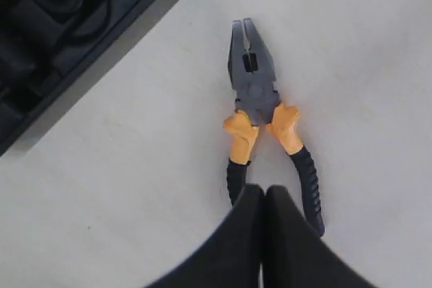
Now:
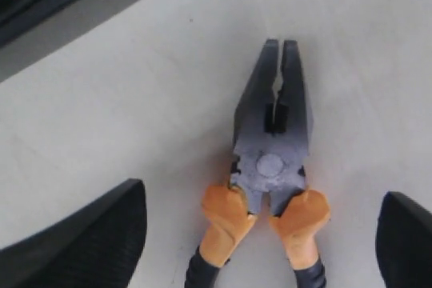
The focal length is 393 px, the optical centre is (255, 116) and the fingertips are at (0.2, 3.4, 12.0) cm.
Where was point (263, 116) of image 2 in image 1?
[243, 63]
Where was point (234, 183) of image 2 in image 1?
[238, 108]
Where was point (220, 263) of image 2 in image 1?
[244, 161]
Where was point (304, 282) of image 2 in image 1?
[298, 162]
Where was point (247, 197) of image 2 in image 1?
[248, 115]
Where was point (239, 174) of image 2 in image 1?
[239, 101]
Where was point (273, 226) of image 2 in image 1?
[269, 131]
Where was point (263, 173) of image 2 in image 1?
[253, 97]
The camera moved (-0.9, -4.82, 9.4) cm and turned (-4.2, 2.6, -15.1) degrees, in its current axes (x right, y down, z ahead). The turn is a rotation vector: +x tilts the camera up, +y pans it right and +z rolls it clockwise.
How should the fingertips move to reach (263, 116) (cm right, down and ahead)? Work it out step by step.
In image 1: (243, 63)
Lens distortion: small
Without the rotation = (243, 63) rotated by (4.2, -2.6, 15.1) degrees = (243, 30)
Disparity in y = 30 − 116 = -86 px
Pixels from centre = 30 − 116 = -86 px
Depth = (focal length × move down − pixels from centre × move ahead) ÷ disparity = (393 × (-4.82) − (-86) × 9.4) ÷ (-86) = (-1894.26 − (-808.4)) ÷ (-86) = -1085.86 ÷ (-86) = 12.6 cm
Right of the camera = (x − centre x) × depth ÷ focal length = (263 − 255) × 12.6 ÷ 393 = 0.3 cm
Down from the camera = (y − centre y) × depth ÷ focal length = (116 − 116) × 12.6 ÷ 393 = 0.0 cm
Offset = (right, down, depth) − fingertips = (0.3, 0.0, 12.6) − (0.2, 3.4, 12.0) = (0.1, -3.4, 0.6) cm
Between the fingers? no
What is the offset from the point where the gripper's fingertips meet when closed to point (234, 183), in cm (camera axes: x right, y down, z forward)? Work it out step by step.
In image 1: (238, 108)
Lens distortion: small
Without the rotation = (238, 108) rotated by (4.2, -2.6, 15.1) degrees = (227, 73)
Disparity in y = 73 − 183 = -110 px
Pixels from centre = 73 − 116 = -43 px
Depth = (focal length × move down − pixels from centre × move ahead) ÷ disparity = (393 × (-4.82) − (-43) × 9.4) ÷ (-110) = (-1894.26 − (-404.2)) ÷ (-110) = -1490.06 ÷ (-110) = 13.5 cm
Right of the camera = (x − centre x) × depth ÷ focal length = (234 − 255) × 13.5 ÷ 393 = -0.7 cm
Down from the camera = (y − centre y) × depth ÷ focal length = (183 − 116) × 13.5 ÷ 393 = 2.3 cm
Offset = (right, down, depth) − fingertips = (-0.7, 2.3, 13.5) − (0.2, 3.4, 12.0) = (-0.9, -1.1, 1.5) cm
Between the fingers? no
